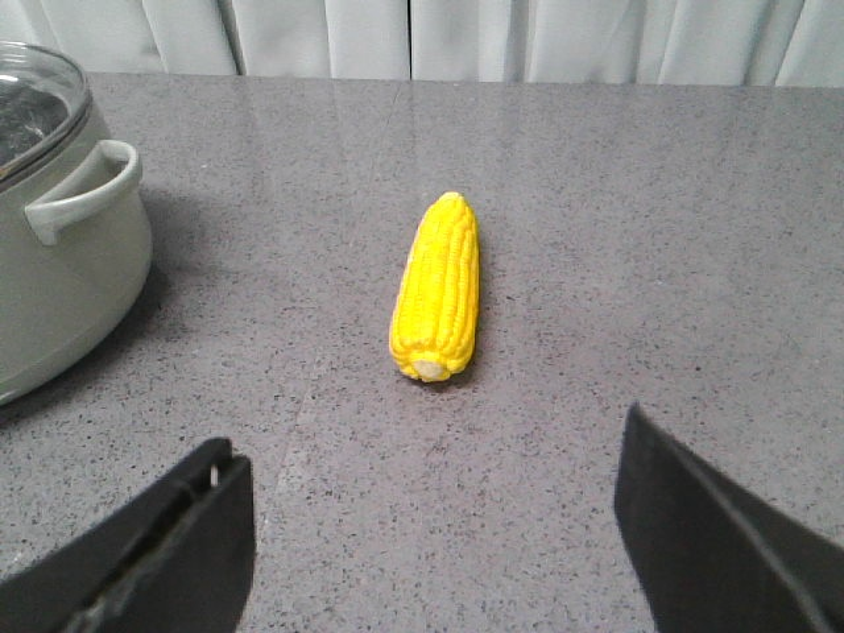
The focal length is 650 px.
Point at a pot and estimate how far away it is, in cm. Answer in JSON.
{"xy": [74, 227], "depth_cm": 35.6}
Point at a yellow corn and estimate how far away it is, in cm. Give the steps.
Location: (435, 315)
Endpoints: (400, 283), (478, 291)
Span in the image = √((478 - 400)² + (291 - 283)²) = 78 px
True span ≈ 4.9 cm
Distance = focal length · true span / span in the image = 650 · 4.9 / 78 = 40.8 cm
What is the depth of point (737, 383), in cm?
39.1
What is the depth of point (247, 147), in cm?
61.8
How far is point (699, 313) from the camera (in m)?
0.44
